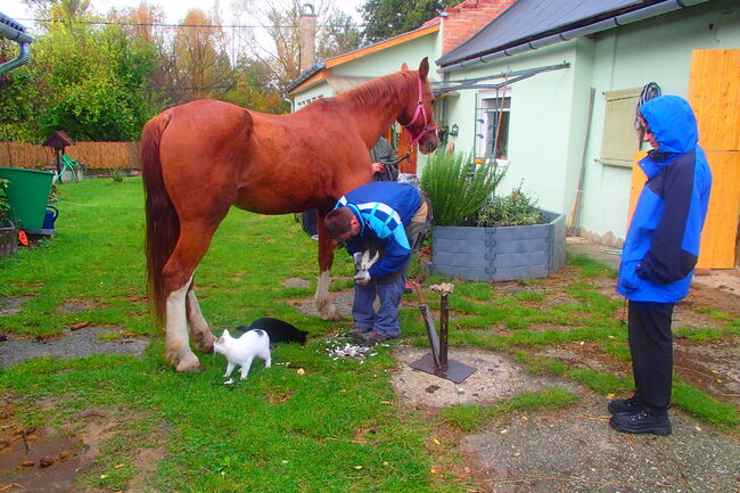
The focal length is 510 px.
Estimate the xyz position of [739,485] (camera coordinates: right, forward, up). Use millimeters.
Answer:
(1787, 2484, -1156)

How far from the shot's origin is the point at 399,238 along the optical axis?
374 cm

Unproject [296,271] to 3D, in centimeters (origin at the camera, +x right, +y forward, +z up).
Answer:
(-96, 670, -33)

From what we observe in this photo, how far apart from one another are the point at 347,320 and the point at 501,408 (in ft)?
6.51

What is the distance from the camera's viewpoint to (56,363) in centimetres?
379

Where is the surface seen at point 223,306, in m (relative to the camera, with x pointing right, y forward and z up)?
(-1.47, 5.17, -0.61)

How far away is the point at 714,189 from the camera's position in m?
5.85

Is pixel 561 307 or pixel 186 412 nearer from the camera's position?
pixel 186 412

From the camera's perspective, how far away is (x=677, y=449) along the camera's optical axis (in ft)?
9.13

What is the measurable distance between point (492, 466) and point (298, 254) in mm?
5413

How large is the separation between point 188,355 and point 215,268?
132 inches

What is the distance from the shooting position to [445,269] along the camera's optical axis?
6086 mm

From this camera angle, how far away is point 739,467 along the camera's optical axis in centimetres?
262

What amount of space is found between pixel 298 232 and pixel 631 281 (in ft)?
23.8

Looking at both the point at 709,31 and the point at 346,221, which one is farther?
the point at 709,31

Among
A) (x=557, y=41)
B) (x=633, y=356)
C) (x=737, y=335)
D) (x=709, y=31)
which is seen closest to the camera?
(x=633, y=356)

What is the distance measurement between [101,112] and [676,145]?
93.1ft

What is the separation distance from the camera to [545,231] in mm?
6102

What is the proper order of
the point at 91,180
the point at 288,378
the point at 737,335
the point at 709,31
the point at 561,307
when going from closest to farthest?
the point at 288,378
the point at 737,335
the point at 561,307
the point at 709,31
the point at 91,180

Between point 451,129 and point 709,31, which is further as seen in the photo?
point 451,129

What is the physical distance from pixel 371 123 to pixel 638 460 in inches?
129

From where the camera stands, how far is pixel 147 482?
2492mm

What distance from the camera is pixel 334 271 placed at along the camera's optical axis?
6.62m
